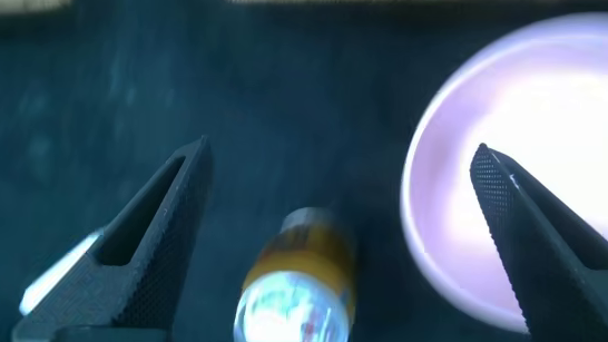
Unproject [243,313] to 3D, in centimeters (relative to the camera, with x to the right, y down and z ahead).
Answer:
(-3.2, 7.5, 19.0)

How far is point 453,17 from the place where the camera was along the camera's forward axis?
0.222 m

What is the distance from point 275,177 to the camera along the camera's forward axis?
0.263 metres

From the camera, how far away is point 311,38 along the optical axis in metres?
0.239

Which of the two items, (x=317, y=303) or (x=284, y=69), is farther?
(x=284, y=69)

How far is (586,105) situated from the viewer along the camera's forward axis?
0.211m

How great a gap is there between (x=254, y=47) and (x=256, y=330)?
177 mm

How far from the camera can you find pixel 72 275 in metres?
0.077

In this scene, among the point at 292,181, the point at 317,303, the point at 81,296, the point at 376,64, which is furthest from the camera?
the point at 292,181

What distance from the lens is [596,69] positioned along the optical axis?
19.7 centimetres

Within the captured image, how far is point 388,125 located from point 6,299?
0.360 m

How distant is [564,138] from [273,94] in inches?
7.44

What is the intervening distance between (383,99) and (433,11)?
0.203 ft

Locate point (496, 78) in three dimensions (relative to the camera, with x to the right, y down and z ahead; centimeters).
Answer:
(10.7, -5.1, 19.6)

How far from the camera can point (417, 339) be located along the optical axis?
270 mm

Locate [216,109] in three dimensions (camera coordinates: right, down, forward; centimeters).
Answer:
(-6.2, -4.4, 26.0)

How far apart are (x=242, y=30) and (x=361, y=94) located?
0.299ft

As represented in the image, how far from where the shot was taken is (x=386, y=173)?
249mm

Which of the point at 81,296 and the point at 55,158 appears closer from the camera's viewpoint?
the point at 81,296

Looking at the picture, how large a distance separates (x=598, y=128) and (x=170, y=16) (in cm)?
28.5

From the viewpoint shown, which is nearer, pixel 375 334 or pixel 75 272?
pixel 75 272

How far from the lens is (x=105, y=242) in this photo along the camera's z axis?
85 mm

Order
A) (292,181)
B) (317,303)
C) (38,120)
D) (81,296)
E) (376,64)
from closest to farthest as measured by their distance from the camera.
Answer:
(81,296) → (317,303) → (376,64) → (292,181) → (38,120)
